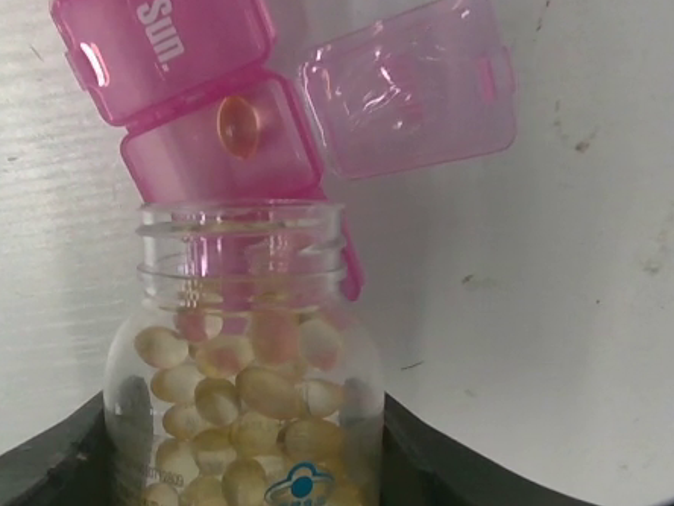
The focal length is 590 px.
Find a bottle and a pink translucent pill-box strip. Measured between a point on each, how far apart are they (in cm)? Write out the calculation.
Bottle: at (245, 395), depth ≈ 8.9 cm
Pink translucent pill-box strip: at (164, 26), depth ≈ 11.3 cm
Gap across the image ≈ 7.0 cm
Depth gap = 11.3 - 8.9 = 2.4 cm
Distance = √(gap across the image² + depth gap²) = √(7.0² + 2.4²) = 7.4 cm
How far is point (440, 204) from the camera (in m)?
0.152
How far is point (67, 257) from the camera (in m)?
0.158
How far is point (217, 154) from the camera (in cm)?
12.6
